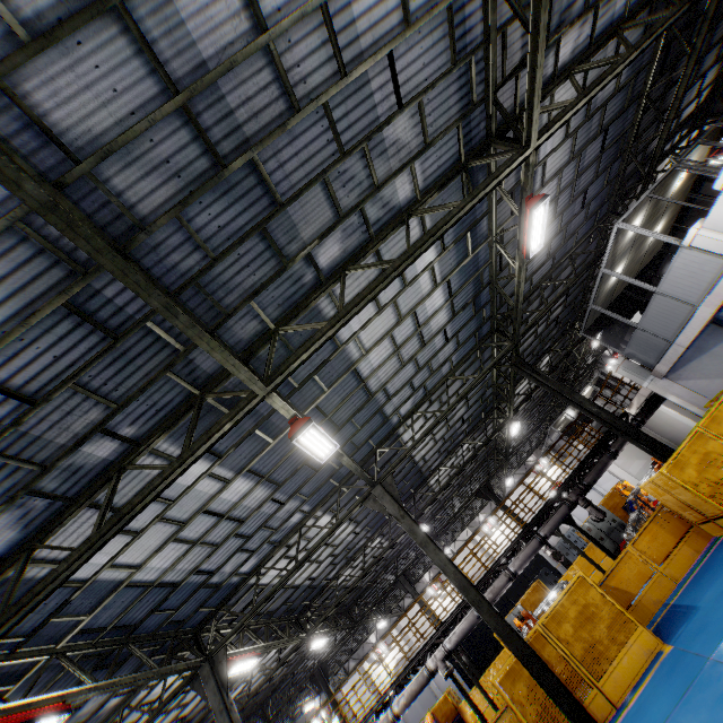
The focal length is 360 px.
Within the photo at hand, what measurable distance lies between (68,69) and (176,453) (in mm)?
6284

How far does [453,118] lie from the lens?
745cm

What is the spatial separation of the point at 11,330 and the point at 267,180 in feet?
13.1

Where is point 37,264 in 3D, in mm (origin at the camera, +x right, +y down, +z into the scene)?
(-4008, -1196, 4477)

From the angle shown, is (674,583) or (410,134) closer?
(410,134)

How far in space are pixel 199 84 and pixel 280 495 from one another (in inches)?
395

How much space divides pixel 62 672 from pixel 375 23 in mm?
15218

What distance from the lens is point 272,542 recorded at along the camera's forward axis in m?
12.3

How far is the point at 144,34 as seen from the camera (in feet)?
13.1

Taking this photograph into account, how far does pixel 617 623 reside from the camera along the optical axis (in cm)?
990

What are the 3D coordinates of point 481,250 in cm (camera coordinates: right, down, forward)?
(363, -335, 1090)

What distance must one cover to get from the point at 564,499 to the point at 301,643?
559 inches

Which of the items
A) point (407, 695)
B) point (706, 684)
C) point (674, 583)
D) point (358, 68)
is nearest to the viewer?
point (358, 68)

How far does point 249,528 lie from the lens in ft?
35.9

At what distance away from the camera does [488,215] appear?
1011 cm

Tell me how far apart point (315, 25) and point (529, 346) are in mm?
17112

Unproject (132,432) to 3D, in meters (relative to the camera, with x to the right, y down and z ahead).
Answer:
(-4.18, 1.29, 6.60)

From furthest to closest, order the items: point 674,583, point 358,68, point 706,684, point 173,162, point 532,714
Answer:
point 674,583 → point 532,714 → point 706,684 → point 358,68 → point 173,162

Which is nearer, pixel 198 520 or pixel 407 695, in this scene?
pixel 198 520

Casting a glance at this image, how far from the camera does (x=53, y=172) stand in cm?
412

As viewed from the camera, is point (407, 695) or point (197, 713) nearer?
point (407, 695)

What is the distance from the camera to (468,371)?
1541 cm

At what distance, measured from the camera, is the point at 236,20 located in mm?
4438
